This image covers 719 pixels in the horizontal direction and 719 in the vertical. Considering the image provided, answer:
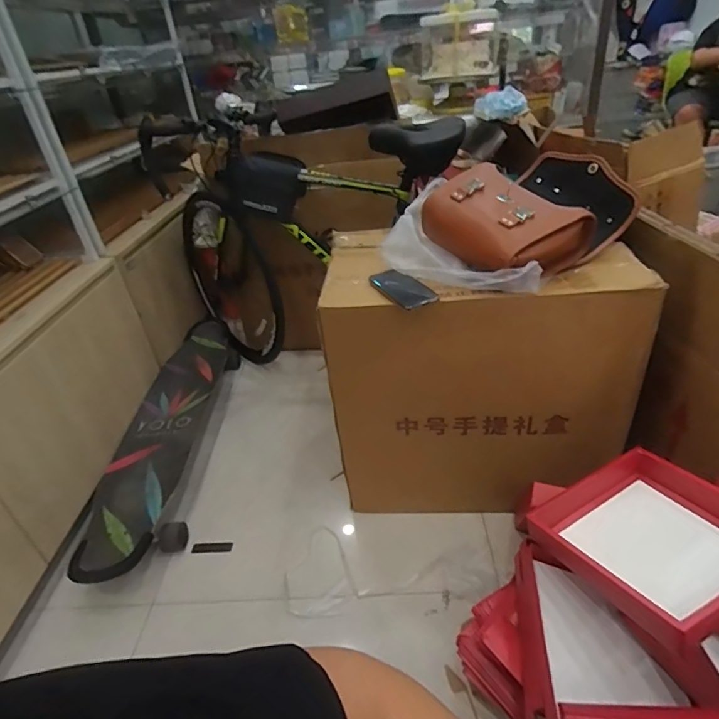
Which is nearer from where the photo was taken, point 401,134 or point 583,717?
point 583,717

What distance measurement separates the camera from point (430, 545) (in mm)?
1170

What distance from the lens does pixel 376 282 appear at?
0.973m

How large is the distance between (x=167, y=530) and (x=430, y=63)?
1904 millimetres

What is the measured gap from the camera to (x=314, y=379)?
1793 millimetres

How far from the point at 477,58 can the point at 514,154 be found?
36.6cm

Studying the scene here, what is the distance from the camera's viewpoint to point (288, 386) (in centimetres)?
175.7

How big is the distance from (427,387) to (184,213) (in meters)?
1.305

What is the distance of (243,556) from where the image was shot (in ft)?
3.888

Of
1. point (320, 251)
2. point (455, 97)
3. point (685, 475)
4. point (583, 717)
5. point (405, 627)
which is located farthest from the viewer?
point (455, 97)

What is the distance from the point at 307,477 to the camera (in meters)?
1.356

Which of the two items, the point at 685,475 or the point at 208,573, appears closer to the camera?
the point at 685,475

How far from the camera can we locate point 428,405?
107.0cm

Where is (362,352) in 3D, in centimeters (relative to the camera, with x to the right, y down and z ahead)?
(0.7, -1.5, 100.5)

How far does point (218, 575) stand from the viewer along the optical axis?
3.789 feet

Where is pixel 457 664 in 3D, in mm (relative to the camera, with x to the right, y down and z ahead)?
(194, 603, 944)

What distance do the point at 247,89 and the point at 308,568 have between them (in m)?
2.395

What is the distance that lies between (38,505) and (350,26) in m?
2.527

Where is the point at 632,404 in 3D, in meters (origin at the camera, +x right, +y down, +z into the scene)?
(0.602, 0.100, 1.052)

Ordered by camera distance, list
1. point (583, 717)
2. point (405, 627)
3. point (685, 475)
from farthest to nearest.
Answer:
1. point (405, 627)
2. point (685, 475)
3. point (583, 717)

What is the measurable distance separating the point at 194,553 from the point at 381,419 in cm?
59.8

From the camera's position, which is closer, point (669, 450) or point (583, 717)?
point (583, 717)

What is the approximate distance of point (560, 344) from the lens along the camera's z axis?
94.0 cm
